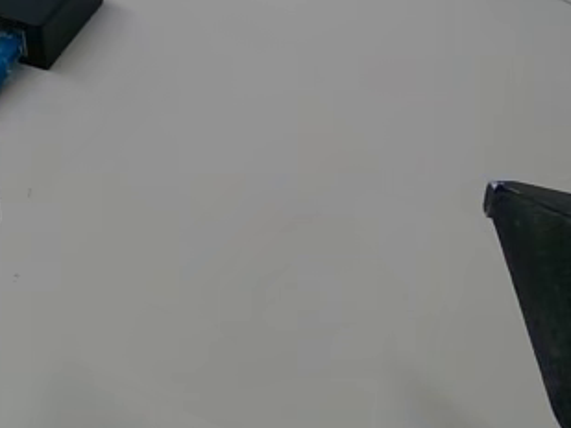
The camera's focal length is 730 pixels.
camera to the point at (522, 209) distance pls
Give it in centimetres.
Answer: roughly 10.1 centimetres
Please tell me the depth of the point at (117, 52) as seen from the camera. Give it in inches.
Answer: roughly 9.4 inches
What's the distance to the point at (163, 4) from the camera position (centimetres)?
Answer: roughly 26.0 centimetres
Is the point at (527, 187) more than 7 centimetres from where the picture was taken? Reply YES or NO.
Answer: YES
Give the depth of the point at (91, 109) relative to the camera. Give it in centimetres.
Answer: roughly 22.1 centimetres
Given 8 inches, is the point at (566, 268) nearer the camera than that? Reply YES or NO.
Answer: YES
